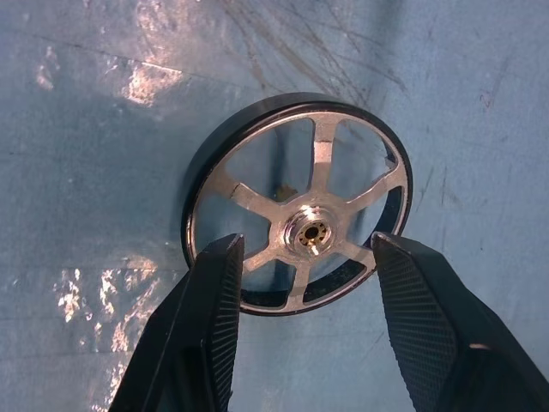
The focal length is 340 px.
[INFO] sensor-to-spoked rotor located at 298,202 distance: 4.6 inches
[INFO] camera range to the spot at pixel 228,331: 3.1 inches
[INFO] spatial distance the spot at pixel 37,237 to the spot at pixel 482,141: 8.1 inches
[INFO] nearer the camera, the spot at pixel 336,288 or the spot at pixel 38,112: the spot at pixel 38,112
[INFO] the spot at pixel 482,141 camera range: 7.0 inches
[INFO] depth of the spot at pixel 363,69: 5.4 inches
[INFO] camera depth of the spot at pixel 37,237: 4.5 inches
[INFO] straight-line distance the spoked rotor located at 298,202 to the spot at pixel 445,246: 4.5 inches
